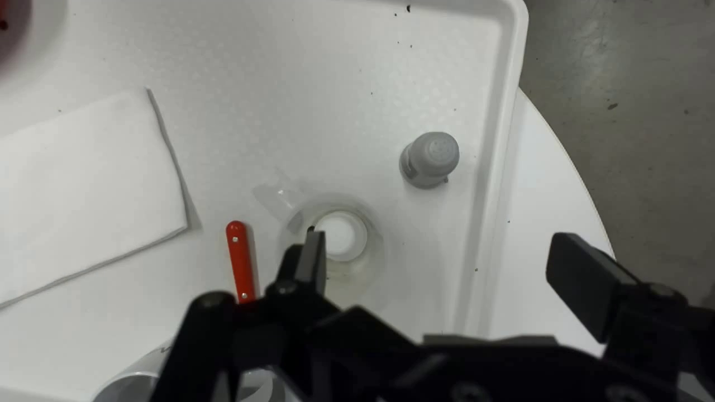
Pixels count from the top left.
Q: Measure the white salt cellar at (344,238) to the point at (545,294), straight line.
Options: 0.032 m | 0.057 m | 0.189 m | 0.104 m
A: 0.189 m
Q: Does the white salt cellar at (344,238) appear closer to the camera than the grey shaker at (432,159) in this picture?
Options: No | Yes
A: No
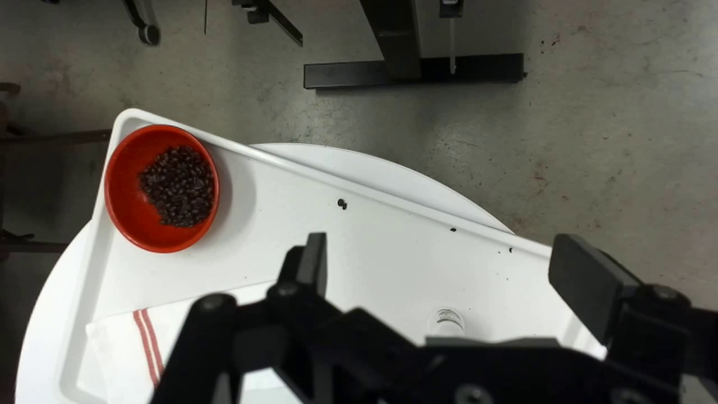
Q: Measure the point at (246,230) to the salt cellar at (447,325), straight line.
Options: 1.330 m | 0.620 m | 0.289 m | 0.135 m
A: 0.289 m
Q: Does the salt cellar at (447,325) appear closer to the camera than the point at (146,139) in this picture?
Options: Yes | No
A: Yes
